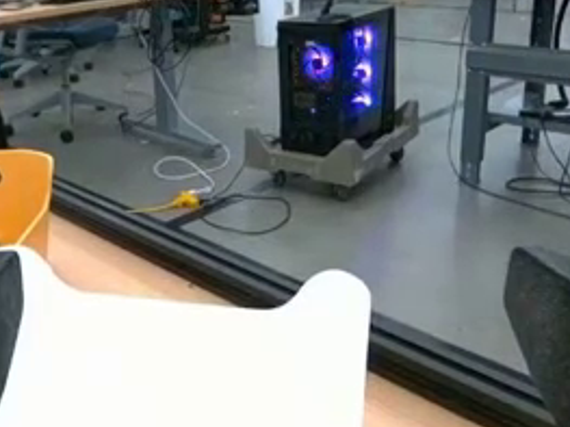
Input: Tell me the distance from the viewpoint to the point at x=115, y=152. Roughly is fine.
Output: 331 cm
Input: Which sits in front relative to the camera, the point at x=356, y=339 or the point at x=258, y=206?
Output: the point at x=356, y=339
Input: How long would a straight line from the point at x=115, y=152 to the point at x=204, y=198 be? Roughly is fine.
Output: 71 cm
